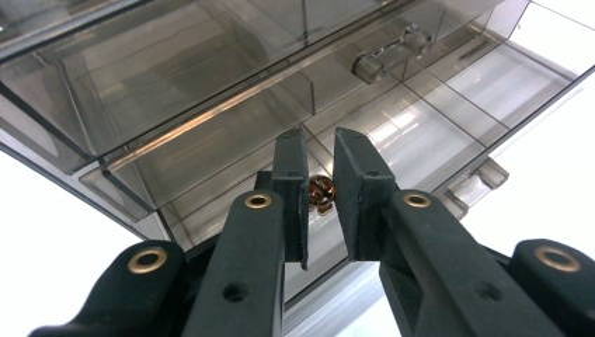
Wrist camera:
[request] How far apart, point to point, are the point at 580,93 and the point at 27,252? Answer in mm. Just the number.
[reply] 296
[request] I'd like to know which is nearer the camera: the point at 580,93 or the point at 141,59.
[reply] point at 141,59
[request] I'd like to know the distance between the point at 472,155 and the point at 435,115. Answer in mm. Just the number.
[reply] 29
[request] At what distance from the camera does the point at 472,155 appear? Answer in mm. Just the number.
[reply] 150
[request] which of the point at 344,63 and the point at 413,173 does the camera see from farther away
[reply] point at 413,173
